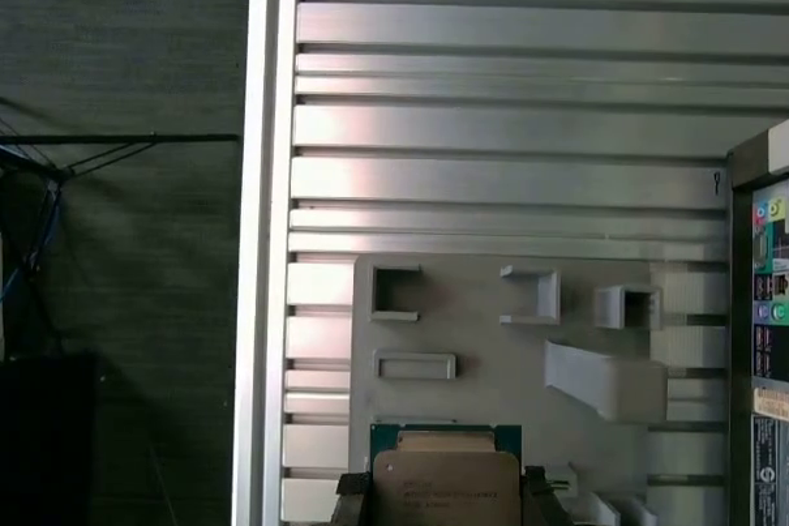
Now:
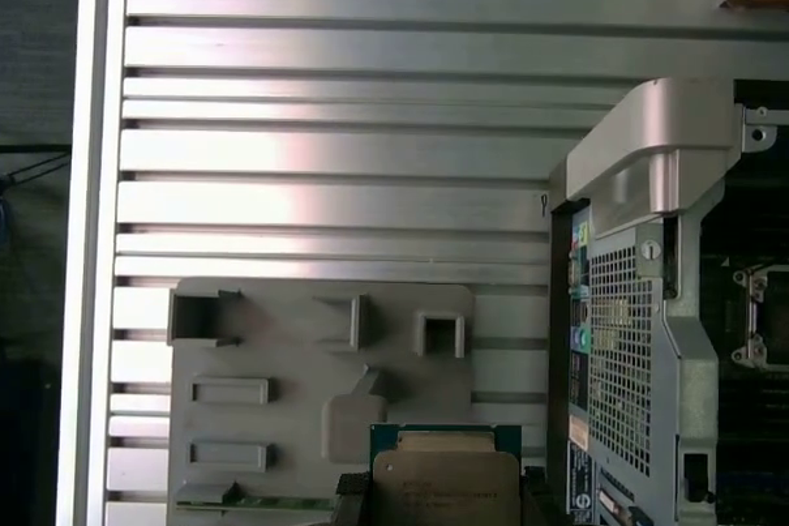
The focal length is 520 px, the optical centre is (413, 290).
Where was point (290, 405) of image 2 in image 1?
[473, 380]
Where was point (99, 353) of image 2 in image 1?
[274, 328]
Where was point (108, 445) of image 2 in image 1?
[284, 422]
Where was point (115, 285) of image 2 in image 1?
[289, 260]
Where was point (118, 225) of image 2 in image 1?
[291, 200]
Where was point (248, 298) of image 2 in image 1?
[428, 273]
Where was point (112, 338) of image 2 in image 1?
[287, 314]
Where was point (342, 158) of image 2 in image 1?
[523, 136]
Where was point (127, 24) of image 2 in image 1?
[299, 0]
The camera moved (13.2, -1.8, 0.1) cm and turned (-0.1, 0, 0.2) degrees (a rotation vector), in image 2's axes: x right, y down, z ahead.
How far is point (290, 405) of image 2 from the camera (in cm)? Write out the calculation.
In image 1: (473, 380)
Lens distortion: small
Without the rotation = (473, 380) rotated by (0.1, 0, -0.2) degrees = (473, 379)
Shift in x = 473 − 290 = 183 px
Pixels from centre = 473 − 413 = 60 px
Depth = (focal length × move right − pixels from centre × move ahead) ÷ shift = (520 × 13.2 − 60 × 0.1) ÷ 183 = (6864 − 6) ÷ 183 = 6858 ÷ 183 = 37.5 cm
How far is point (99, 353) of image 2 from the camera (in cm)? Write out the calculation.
In image 1: (274, 328)
Lens distortion: small
Without the rotation = (274, 328) rotated by (0.1, 0, -0.2) degrees = (274, 328)
Shift in x = 274 − 99 = 175 px
Pixels from centre = 274 − 413 = -139 px
Depth = (focal length × move right − pixels from centre × move ahead) ÷ shift = (520 × 13.2 − (-139) × 0.1) ÷ 175 = (6864 − (-13.9)) ÷ 175 = 6877.9 ÷ 175 = 39.3 cm
